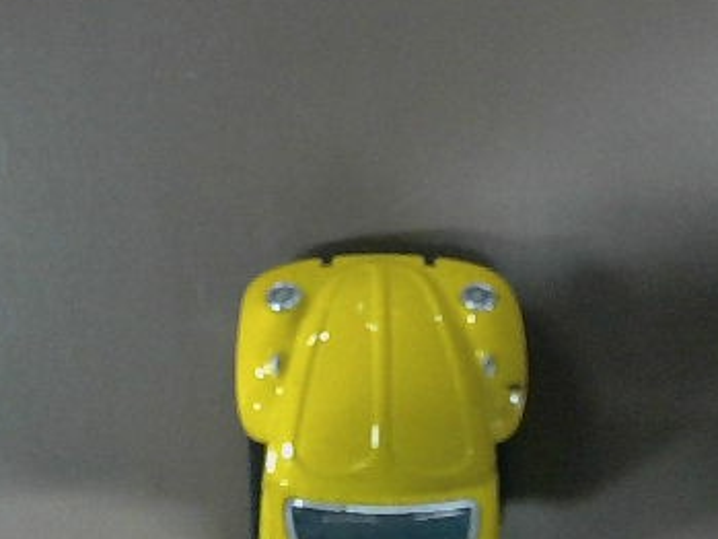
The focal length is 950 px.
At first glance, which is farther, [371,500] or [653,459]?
[653,459]

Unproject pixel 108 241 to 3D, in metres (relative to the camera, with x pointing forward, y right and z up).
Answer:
(0.173, -0.046, 0.005)

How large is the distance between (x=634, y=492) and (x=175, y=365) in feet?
0.299

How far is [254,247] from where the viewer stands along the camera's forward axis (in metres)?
0.174

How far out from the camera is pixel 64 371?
0.179m

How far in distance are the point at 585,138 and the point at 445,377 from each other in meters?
0.050

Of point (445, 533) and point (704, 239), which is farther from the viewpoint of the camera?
point (704, 239)

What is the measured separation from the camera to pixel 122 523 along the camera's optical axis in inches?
7.33

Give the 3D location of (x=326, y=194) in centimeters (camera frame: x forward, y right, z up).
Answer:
(17.1, -0.6, 1.4)

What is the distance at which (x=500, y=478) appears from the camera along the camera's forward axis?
183mm

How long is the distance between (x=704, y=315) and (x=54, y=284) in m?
0.120

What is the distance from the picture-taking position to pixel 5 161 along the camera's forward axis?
0.170 m

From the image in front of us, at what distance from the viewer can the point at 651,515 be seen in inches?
7.29

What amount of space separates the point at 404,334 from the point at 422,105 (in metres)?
0.041

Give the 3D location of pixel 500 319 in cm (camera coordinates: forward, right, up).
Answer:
(16.0, 2.4, -0.8)

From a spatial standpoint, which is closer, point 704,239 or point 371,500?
point 371,500

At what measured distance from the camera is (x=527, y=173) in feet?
0.559

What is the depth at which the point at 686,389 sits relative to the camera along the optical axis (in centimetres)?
17.9

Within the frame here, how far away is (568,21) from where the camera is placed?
165 millimetres
